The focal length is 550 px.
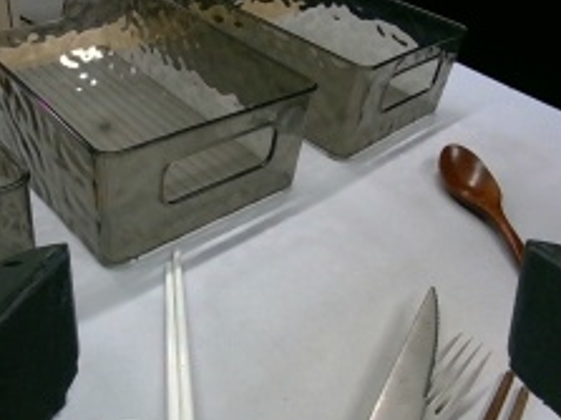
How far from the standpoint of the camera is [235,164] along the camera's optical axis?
0.38m

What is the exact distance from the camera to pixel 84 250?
30.4 centimetres

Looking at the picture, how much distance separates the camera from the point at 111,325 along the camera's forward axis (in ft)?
0.88

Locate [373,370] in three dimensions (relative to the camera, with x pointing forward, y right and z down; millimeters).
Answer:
(275, 47, 81)

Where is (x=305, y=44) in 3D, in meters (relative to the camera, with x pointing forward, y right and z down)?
(0.396, 0.017, -0.118)

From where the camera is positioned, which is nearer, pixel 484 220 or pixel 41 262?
pixel 41 262

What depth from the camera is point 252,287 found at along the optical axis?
304 mm

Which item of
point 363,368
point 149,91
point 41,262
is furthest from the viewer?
point 149,91

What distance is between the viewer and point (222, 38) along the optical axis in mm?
389

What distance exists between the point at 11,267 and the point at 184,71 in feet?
1.23

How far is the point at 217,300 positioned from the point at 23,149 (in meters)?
0.15

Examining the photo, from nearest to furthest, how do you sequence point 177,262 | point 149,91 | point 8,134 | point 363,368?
point 363,368
point 177,262
point 8,134
point 149,91

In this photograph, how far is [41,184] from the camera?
0.32 metres

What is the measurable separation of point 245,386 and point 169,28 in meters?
0.29

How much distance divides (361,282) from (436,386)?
77mm

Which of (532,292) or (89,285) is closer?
(532,292)

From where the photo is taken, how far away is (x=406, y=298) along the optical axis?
319mm

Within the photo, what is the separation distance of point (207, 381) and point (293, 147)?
0.536ft

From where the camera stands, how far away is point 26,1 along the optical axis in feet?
1.43

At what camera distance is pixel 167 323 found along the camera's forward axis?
0.27m

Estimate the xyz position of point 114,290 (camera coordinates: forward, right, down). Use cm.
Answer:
(28.6, -8.9, 4.3)

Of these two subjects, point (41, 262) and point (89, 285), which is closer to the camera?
point (41, 262)

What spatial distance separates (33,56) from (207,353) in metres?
0.33
